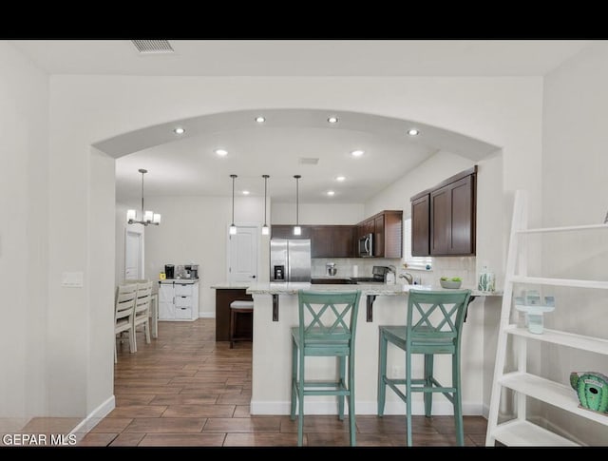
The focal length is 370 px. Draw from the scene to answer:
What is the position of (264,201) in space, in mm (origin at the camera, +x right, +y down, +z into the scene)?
(-856, -619, 8086)

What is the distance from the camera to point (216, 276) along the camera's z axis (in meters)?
8.09

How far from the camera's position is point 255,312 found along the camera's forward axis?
10.4 feet

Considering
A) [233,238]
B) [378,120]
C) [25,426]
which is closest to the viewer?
[25,426]

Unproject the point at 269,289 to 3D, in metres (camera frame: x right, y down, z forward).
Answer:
(-0.28, 0.48, 3.03)

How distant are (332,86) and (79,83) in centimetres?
194

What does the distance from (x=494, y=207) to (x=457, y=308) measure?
3.04 feet

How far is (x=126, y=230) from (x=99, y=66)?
18.8 ft

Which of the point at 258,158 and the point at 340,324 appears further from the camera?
the point at 258,158

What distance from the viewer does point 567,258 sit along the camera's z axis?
99.8 inches

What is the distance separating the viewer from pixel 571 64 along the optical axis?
8.38ft

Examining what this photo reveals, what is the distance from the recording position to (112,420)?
2963 mm

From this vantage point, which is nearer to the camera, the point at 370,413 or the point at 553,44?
the point at 553,44

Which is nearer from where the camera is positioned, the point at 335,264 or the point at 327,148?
the point at 327,148

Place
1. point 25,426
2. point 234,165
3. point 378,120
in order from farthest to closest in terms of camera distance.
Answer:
point 234,165 > point 378,120 > point 25,426

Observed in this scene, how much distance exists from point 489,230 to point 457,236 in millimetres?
483

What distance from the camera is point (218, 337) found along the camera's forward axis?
18.7ft

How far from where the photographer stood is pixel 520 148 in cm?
288

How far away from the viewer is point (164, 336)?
612cm

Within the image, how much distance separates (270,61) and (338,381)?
8.11 ft

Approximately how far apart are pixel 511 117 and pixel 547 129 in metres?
0.27

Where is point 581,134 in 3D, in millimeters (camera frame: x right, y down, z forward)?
(1824, -630, 2445)

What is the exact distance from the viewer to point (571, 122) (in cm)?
255
